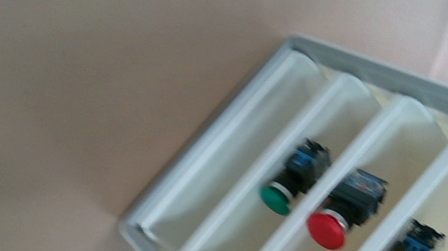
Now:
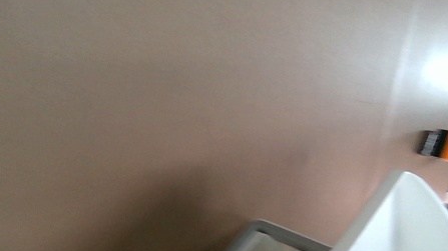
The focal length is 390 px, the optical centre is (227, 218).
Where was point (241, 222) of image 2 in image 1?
[271, 38]
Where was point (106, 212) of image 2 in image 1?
[75, 1]
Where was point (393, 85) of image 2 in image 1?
out of view
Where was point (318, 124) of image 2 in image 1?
out of view
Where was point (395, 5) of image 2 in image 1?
out of view
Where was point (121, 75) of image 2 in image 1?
out of view
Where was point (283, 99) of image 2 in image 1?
out of view
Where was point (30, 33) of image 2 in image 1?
out of view
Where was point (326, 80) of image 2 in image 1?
out of view
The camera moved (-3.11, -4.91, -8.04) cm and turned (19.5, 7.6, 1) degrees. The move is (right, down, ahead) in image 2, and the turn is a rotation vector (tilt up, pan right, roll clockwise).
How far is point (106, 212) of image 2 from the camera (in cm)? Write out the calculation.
Same point in image 1: (75, 1)
Lens distortion: small
Without the rotation = (75, 1) rotated by (-19.5, -7.6, -1) degrees = (31, 148)
Disparity in x = 31 − 106 = -75 px
Pixels from centre = 31 − 227 = -196 px
Depth = (focal length × move right − pixels from centre × move ahead) ÷ disparity = (390 × (-3.11) − (-196) × (-8.04)) ÷ (-75) = (-1212.9 − 1575.84) ÷ (-75) = -2788.74 ÷ (-75) = 37.2 cm
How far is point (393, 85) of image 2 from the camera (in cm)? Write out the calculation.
Same point in image 1: out of view, so can't triangulate
Estimated depth ≈ 75.0 cm
